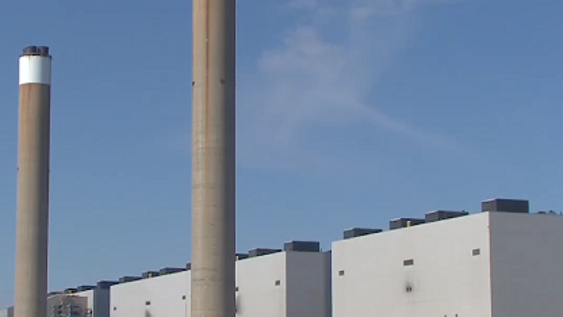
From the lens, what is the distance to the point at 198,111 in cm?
7958

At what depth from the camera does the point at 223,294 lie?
7868 centimetres

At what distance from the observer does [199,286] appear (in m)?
78.7

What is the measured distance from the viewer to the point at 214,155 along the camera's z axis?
78.8 metres

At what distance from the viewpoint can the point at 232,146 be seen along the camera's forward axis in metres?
79.6

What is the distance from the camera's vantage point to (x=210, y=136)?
79.0m

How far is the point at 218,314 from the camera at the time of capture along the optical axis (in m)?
78.4

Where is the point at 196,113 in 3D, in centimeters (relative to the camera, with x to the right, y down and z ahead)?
(-541, -290, 7964)

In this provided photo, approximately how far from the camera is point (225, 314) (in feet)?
258

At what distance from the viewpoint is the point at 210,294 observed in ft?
257

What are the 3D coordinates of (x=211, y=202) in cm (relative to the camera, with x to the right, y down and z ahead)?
(-440, 278, 7861)
